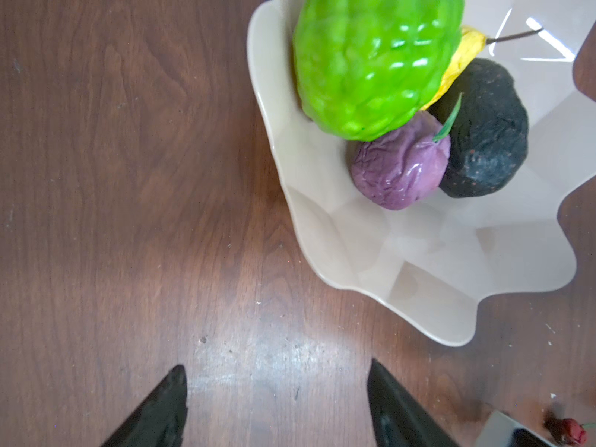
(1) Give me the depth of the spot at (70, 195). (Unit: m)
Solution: The distance between the lens and the spot at (70, 195) is 0.138m.
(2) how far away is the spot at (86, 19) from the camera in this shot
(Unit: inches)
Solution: In camera coordinates, the spot at (86, 19) has a depth of 5.5in.
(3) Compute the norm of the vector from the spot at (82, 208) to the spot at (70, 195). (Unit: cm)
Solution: The direct distance between the spot at (82, 208) and the spot at (70, 195) works out to 0.9cm.
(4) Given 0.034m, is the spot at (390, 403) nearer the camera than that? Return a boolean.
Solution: False
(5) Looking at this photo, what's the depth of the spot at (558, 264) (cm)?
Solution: Seen from the camera, the spot at (558, 264) lies at a depth of 17.7cm.
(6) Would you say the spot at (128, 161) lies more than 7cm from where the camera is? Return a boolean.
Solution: True
